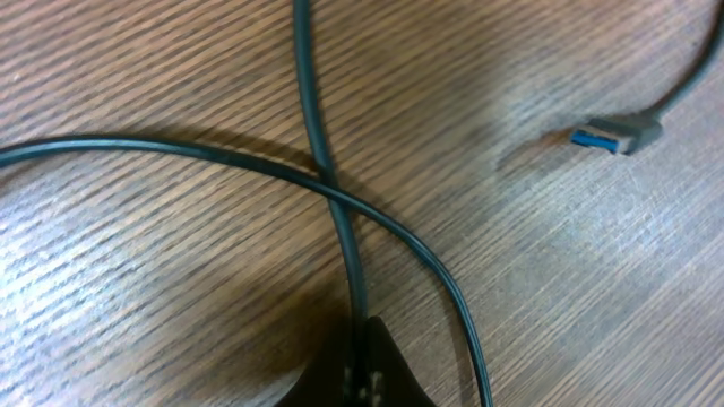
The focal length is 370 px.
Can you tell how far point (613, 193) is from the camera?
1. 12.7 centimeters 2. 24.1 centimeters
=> 1. 12.7 centimeters
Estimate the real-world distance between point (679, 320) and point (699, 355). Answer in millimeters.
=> 20 millimeters.
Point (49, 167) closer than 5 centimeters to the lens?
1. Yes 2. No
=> 2. No
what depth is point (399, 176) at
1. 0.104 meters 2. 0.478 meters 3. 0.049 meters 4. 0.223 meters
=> 1. 0.104 meters
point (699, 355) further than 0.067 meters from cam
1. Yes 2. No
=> 1. Yes
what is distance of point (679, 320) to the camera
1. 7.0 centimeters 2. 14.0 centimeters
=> 2. 14.0 centimeters
